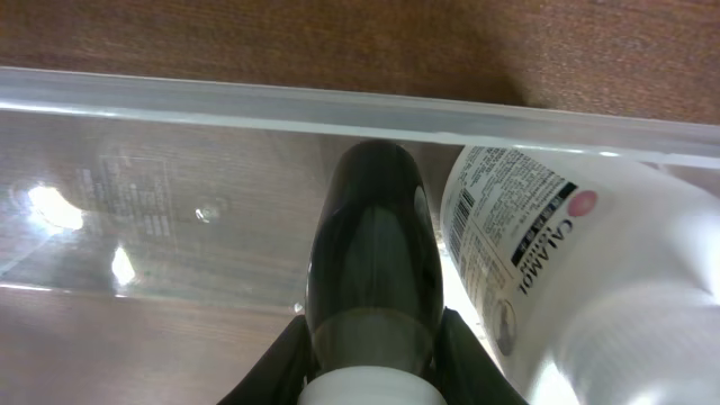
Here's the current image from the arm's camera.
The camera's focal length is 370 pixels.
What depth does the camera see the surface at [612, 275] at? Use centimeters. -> Around 6.6 centimeters.
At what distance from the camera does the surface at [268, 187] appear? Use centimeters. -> Around 16.8 centimeters.
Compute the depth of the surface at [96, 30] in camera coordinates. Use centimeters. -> Around 14.6 centimeters.
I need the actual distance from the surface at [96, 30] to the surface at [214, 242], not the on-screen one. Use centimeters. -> Around 10.2 centimeters.
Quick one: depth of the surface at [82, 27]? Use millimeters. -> Around 145 millimeters.
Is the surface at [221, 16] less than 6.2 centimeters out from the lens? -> Nope.
